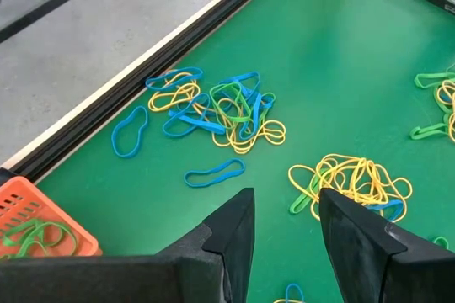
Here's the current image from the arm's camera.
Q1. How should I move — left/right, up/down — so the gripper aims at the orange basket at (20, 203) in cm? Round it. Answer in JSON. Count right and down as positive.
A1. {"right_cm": -26, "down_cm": 9}

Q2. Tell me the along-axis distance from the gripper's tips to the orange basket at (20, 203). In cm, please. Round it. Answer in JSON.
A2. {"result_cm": 15}

